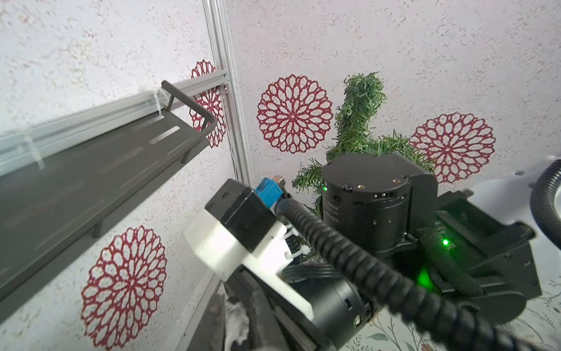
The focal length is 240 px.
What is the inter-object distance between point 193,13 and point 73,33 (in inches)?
10.58

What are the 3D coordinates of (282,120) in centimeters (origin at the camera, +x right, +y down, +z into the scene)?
(0.0, -14.8, 69.1)

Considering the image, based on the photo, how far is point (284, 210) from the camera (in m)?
0.124

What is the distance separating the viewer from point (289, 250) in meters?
0.133

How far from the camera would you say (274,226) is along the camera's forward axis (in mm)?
126

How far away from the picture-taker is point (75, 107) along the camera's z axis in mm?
248

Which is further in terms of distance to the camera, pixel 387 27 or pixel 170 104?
pixel 387 27

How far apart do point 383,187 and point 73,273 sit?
342 mm

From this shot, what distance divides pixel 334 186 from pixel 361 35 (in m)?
0.530

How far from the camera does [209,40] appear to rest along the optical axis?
533 mm

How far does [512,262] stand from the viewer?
0.178m

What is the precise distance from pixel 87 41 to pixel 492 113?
75.6 cm

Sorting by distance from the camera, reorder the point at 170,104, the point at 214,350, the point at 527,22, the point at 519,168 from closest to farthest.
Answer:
1. the point at 214,350
2. the point at 170,104
3. the point at 527,22
4. the point at 519,168

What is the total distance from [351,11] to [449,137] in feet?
1.158

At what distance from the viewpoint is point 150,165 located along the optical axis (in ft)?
0.854

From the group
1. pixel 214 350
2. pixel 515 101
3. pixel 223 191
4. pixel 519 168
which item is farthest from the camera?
pixel 519 168

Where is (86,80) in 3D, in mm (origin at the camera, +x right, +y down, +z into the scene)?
(-238, -109, 258)

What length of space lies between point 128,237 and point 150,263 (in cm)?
6.5

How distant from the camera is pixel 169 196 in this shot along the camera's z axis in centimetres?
40.8

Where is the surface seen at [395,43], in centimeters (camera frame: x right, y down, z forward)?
(24.6, -27.1, 56.4)

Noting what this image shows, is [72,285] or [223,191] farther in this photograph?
[72,285]

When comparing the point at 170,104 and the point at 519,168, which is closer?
the point at 170,104

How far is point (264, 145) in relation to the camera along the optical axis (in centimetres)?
73.5
